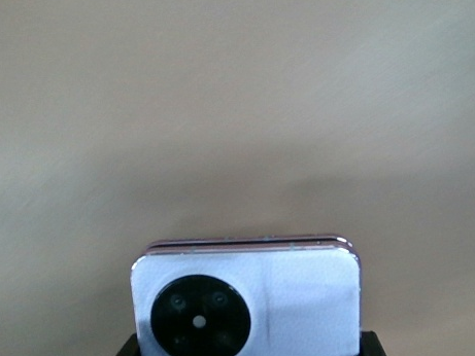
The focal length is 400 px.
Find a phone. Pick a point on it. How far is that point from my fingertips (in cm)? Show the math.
Where the fingertips would meet: pixel (254, 343), depth ~ 16.4 cm
Phone: pixel (249, 322), depth ~ 12.4 cm
Ahead = object depth - fingertip depth = 12.4 - 16.4 = -4.0 cm
Right of the fingertips ~ 0.1 cm
Down from the fingertips ~ -2.1 cm
Straight-line distance = sqrt(ahead**2 + right**2 + down**2) = sqrt((-4.0)**2 + 0.1**2 + (-2.1)**2) = 4.5 cm
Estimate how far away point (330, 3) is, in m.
0.205
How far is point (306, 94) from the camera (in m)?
0.213
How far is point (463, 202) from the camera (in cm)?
22.2
